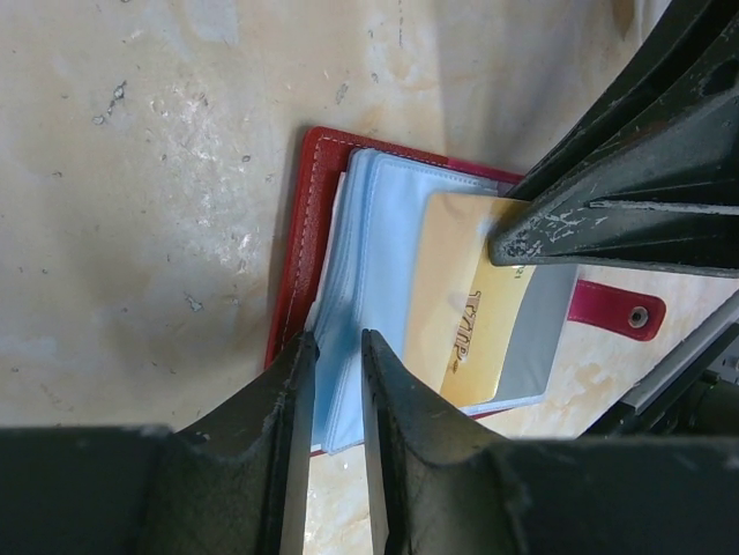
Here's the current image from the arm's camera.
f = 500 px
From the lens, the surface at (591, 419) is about 31.4 cm away.
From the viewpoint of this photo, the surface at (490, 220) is 17.5 cm away.
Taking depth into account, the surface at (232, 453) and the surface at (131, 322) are 7.1 cm apart.
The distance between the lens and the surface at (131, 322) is 11.9 cm.
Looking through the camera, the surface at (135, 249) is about 11.6 cm away.
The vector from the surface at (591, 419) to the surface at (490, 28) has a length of 24.1 cm.
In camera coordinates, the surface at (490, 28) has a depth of 17.3 cm.
